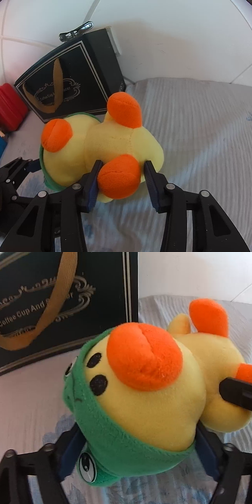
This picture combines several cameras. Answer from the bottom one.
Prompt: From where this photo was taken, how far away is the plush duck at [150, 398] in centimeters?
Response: 7.1 centimetres

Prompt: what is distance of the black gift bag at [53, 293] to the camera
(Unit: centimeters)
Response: 13.2 centimetres

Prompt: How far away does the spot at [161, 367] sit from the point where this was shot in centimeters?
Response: 6.7 centimetres

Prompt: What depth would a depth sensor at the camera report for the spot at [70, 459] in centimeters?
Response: 7.8 centimetres

